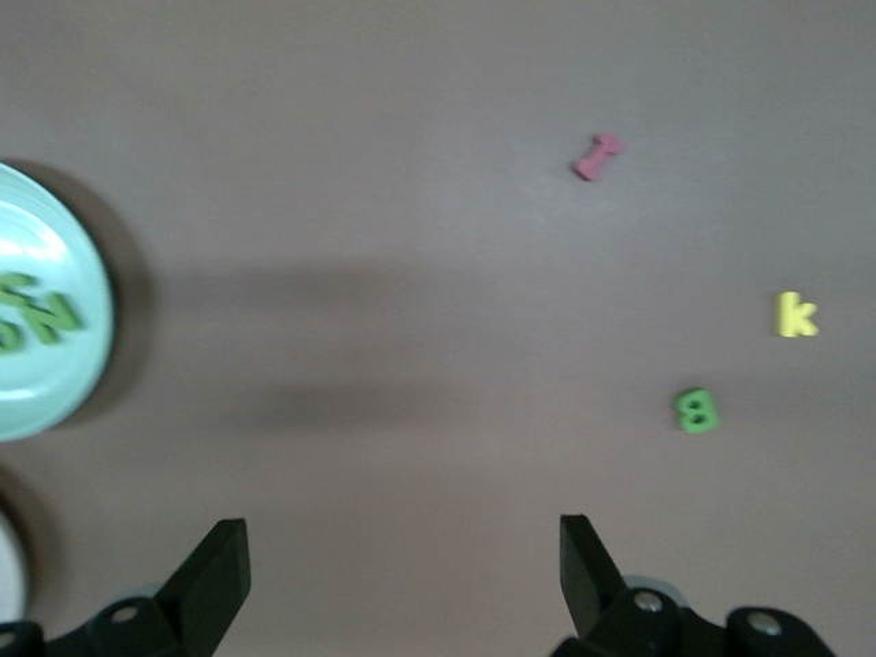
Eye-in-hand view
in my own camera frame should I move up or down so I'm pointing straight at the green plate at (56,297)
Reply in plain English.
Answer:
To point right at the green plate at (56,297), the image-frame shift for the gripper is up.
With 50 centimetres more along my pointing direction, would I still be short of the green plate at (56,297)? Return a boolean.
Answer:
False
Say whether the green plate at (56,297) is left of the gripper. Return a boolean.
Answer:
True
